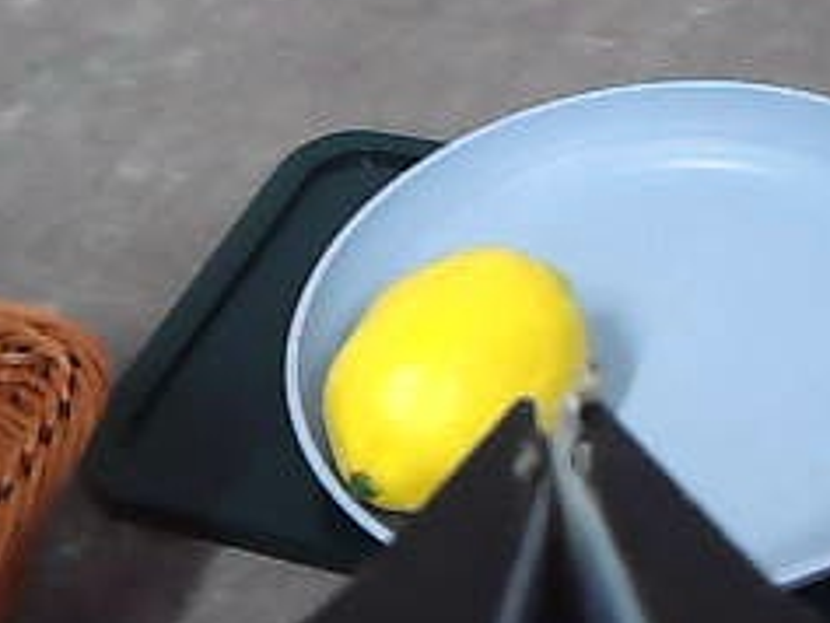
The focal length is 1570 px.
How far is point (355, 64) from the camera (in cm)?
59.1
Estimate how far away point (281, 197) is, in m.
0.518
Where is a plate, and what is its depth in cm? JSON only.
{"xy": [803, 295], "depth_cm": 44.6}
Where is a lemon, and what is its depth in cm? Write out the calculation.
Location: (478, 330)
Endpoints: (331, 443), (570, 290)
Size in the image = sqrt((570 - 331)^2 + (443 - 290)^2) = 284 px
Physical size ≈ 7.1 cm
Depth = focal length * physical size / size in the image = 1570 * 7.1 / 284 = 39.2 cm
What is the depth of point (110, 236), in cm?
52.7
